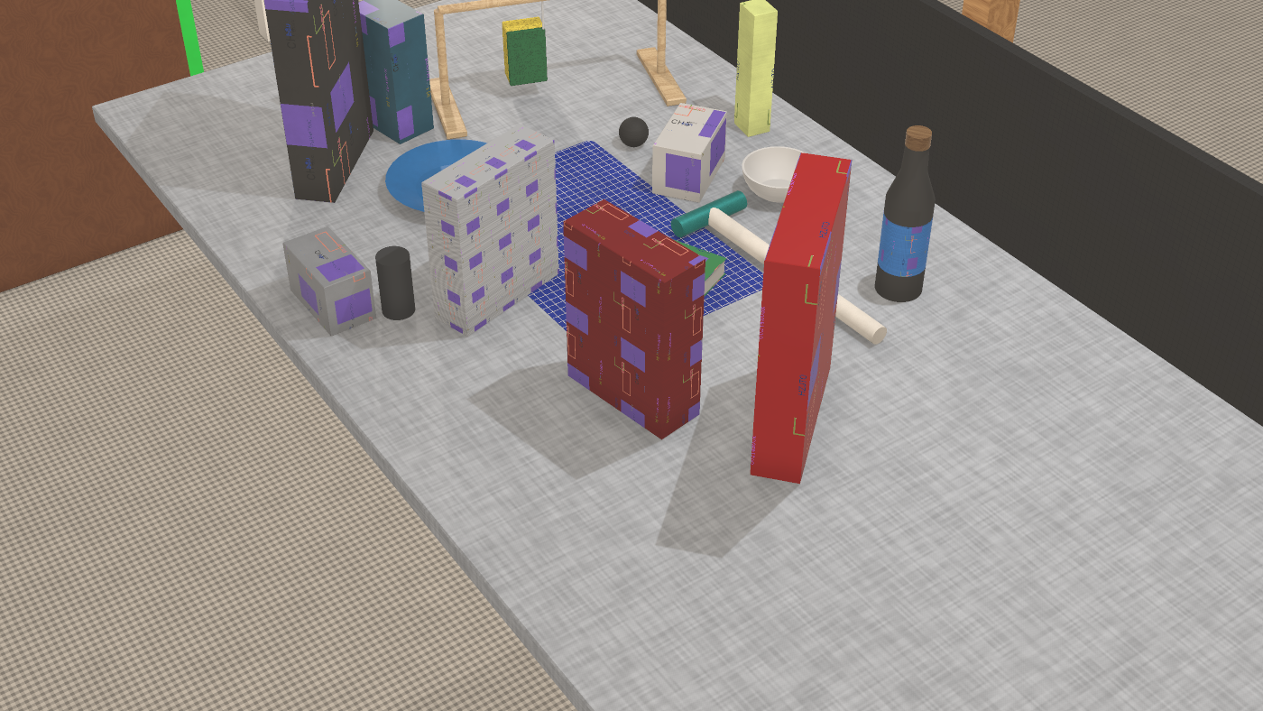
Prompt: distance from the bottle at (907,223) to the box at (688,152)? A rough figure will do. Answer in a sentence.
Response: They're about 0.3 m apart.

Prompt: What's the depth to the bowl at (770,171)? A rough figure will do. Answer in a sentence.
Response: It's 2.2 m away.

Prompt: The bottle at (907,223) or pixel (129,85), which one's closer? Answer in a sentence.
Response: The bottle at (907,223) is the nearer one.

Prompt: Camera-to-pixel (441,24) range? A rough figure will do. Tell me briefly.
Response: About 2.3 m from the camera.

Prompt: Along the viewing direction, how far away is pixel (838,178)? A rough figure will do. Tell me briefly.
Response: Looks like 1.7 m.

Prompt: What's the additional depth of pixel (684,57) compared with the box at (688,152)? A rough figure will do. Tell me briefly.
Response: 0.4 m more distance.

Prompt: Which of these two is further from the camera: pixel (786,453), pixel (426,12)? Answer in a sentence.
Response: That's pixel (426,12).

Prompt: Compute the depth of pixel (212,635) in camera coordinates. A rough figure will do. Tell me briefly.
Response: Depth: 2.7 m.

